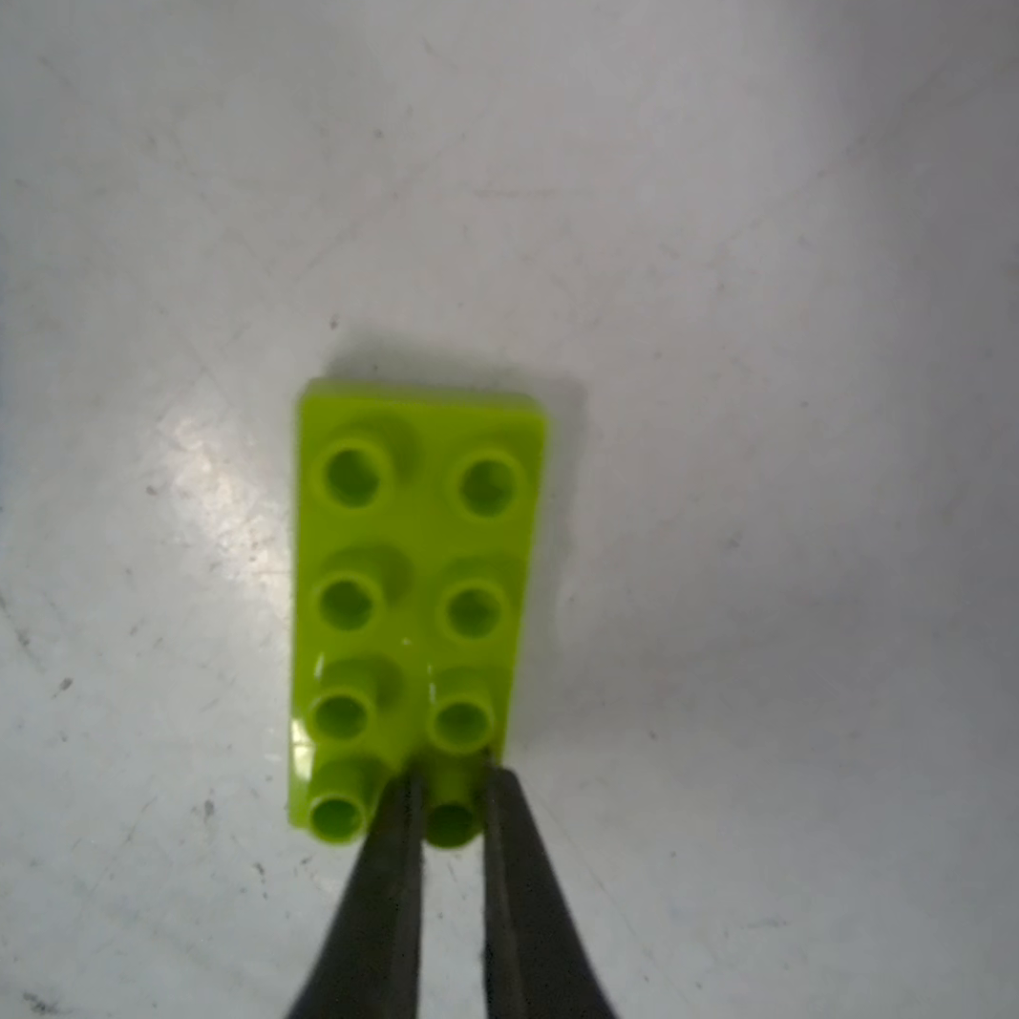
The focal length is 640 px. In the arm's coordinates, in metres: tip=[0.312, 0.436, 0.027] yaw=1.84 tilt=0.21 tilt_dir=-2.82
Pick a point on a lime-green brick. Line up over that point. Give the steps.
Lime-green brick: pixel (419, 568)
Going straight down, the gripper lands at: (460, 813)
Error right in the image ~ -0.005 m
Error up in the image ~ 0.037 m
Image right, in the arm's axes = (cos(yaw), sin(yaw)) = (cos(1.84), sin(1.84)) = (-0.266, 0.964)
Image up, in the arm's axes = (-sin(yaw), cos(yaw)) = (-0.964, -0.266)
Move = error right * image right + error up * image up = -0.005 * (-0.266, 0.964) + 0.037 * (-0.964, -0.266) = (-0.034, -0.015) m
Target = tip + move = (0.312, 0.436) + (-0.034, -0.015) = (0.278, 0.421) m
Distance to move = sqrt((-0.034)**2 + (-0.015)**2) = 0.037 m
Lined up already (within 0.02 m)? 0.037 >= 0.02, so no
